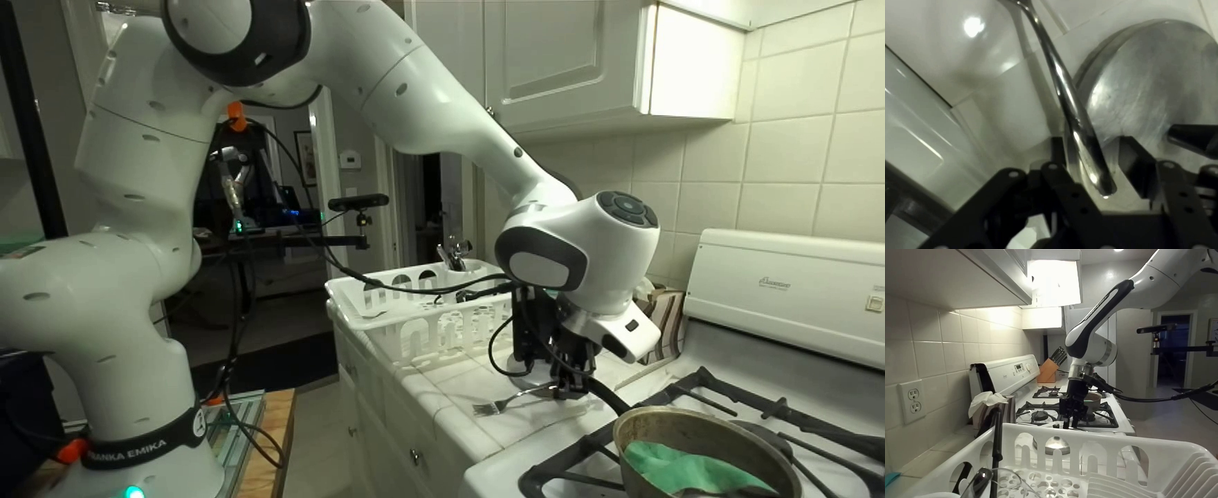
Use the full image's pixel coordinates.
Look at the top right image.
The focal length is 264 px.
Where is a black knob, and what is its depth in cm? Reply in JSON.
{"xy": [1199, 139], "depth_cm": 16.9}
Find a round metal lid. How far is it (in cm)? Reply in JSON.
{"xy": [1148, 79], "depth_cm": 17.2}
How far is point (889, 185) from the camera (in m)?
0.138
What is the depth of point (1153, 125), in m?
0.182
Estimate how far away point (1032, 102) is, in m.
0.166
